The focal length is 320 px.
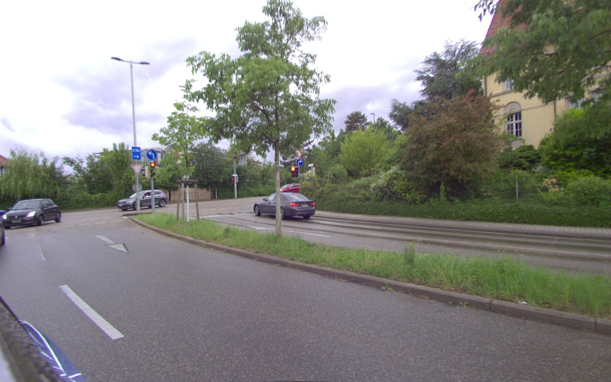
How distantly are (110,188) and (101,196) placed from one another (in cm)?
524

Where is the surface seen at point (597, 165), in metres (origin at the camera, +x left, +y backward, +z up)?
(-12.95, -13.86, 1.05)

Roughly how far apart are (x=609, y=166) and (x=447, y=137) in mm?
6823

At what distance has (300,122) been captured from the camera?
8.61m

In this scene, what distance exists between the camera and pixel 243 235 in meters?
9.66

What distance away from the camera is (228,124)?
303 inches

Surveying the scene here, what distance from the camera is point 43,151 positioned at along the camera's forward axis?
38.4 m

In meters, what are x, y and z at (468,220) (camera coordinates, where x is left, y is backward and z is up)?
(-7.50, -14.22, -1.34)

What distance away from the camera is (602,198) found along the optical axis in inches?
455

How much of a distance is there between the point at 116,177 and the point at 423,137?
38.3 metres

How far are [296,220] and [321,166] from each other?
60592 mm

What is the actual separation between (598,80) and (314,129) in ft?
17.4

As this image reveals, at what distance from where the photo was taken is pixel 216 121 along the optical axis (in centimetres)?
785

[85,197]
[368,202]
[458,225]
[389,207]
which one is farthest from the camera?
[85,197]

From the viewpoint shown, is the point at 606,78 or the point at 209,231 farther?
the point at 209,231

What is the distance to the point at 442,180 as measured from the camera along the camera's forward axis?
15.3 m

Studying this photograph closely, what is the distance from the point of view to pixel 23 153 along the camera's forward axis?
37034 mm

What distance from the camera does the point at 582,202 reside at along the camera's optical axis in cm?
1269

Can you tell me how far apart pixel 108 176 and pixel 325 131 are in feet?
143

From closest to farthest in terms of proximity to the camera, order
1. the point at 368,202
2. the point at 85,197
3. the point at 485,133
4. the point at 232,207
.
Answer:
the point at 485,133
the point at 368,202
the point at 232,207
the point at 85,197

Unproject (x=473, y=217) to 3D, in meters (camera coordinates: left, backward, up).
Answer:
(-7.64, -14.07, -1.19)

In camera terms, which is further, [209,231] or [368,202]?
[368,202]

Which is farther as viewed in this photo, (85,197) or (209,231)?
(85,197)
